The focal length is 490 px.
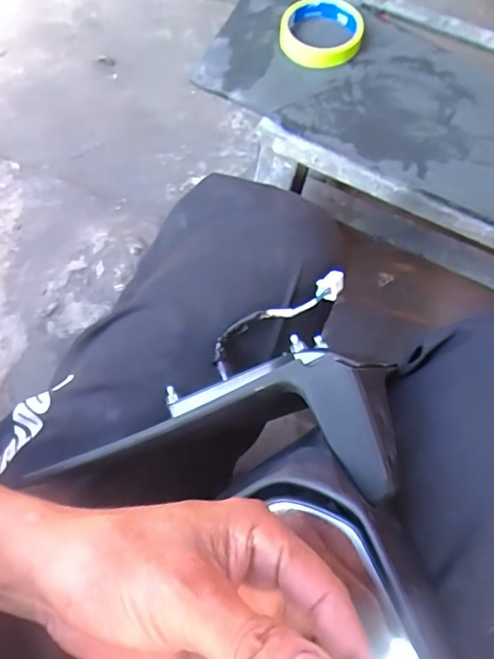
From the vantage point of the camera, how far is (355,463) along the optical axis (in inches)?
11.11

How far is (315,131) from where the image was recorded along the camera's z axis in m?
0.497

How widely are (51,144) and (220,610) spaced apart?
0.932m

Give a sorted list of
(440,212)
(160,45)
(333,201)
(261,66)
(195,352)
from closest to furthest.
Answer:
(195,352) < (440,212) < (261,66) < (333,201) < (160,45)

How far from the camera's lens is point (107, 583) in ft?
0.609

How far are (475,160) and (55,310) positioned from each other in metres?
0.621

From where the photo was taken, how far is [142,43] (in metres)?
0.966

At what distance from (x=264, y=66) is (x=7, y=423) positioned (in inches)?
17.71

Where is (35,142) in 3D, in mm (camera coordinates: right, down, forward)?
(-394, -350, 913)

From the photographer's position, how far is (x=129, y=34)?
96.1 cm

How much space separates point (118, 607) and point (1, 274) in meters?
0.758

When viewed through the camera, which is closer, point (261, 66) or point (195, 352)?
point (195, 352)

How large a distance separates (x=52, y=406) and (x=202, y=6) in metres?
0.957

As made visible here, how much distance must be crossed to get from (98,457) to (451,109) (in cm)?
48.4

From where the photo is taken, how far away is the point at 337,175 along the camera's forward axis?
1.682 feet

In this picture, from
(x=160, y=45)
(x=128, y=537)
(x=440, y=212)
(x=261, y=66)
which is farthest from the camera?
(x=160, y=45)

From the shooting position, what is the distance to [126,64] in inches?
38.01

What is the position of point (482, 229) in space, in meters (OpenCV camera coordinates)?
(0.232, -0.099, 0.485)

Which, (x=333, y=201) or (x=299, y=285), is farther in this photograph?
(x=333, y=201)

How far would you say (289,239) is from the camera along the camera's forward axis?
0.393m

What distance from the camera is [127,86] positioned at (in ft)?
3.160

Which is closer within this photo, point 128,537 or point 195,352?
point 128,537

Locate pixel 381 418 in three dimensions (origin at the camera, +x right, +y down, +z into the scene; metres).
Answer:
(0.084, 0.055, 0.305)
